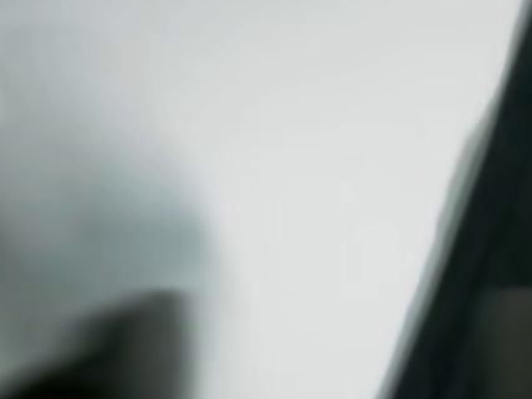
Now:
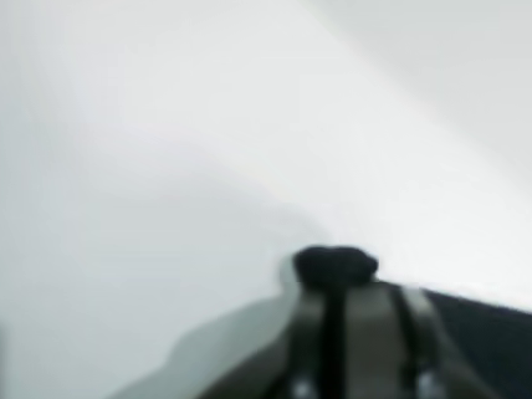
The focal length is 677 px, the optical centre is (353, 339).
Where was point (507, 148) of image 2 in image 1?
out of view
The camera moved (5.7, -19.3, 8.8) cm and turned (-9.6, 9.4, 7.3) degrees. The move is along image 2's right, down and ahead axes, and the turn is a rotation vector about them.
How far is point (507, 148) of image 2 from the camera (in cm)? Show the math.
Match in image 1: out of view, so can't triangulate
Depth by eye ≈ 14.2 cm
